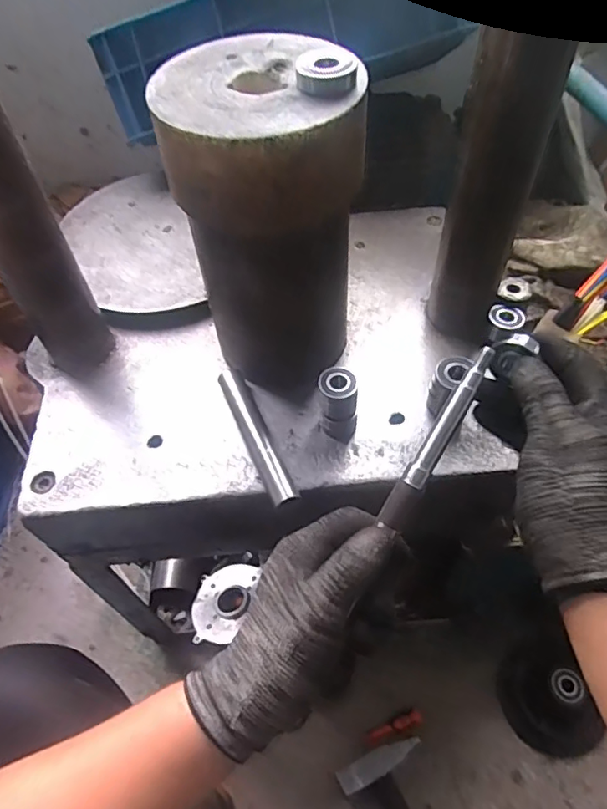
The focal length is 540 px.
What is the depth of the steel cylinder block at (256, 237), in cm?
45.7
